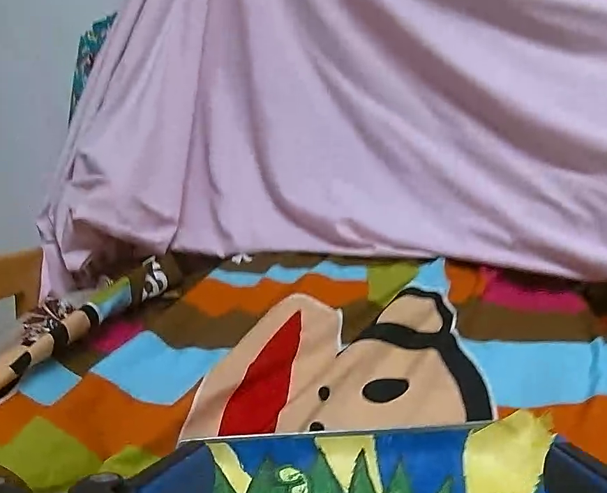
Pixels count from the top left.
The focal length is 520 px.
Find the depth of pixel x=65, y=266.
71.1 centimetres.
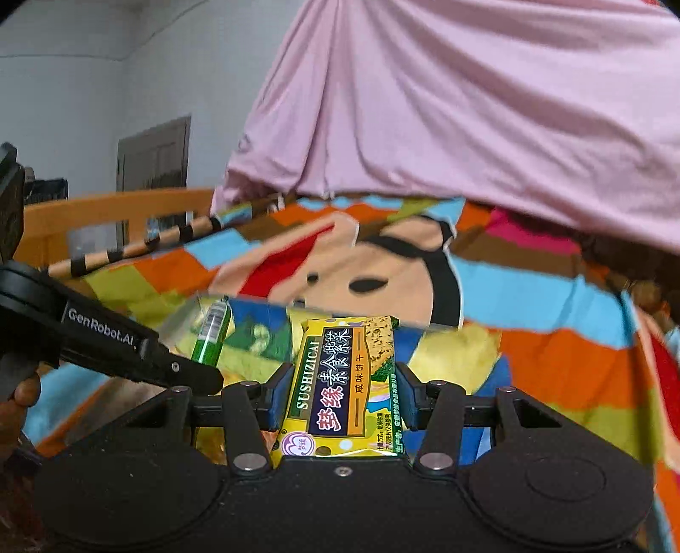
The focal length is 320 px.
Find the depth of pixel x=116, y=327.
10.4 centimetres.
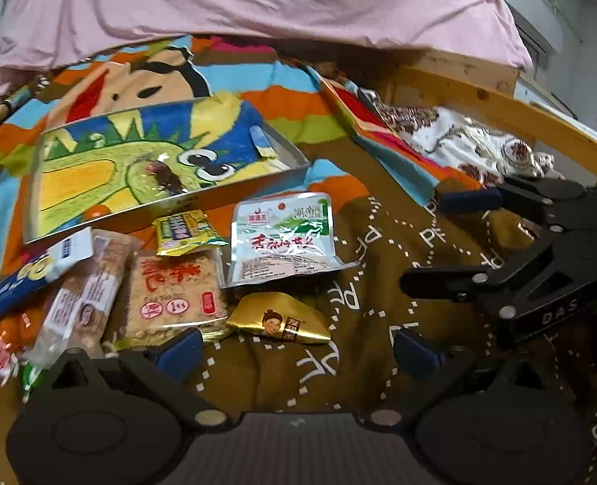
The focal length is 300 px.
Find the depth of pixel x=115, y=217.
25.2 centimetres.
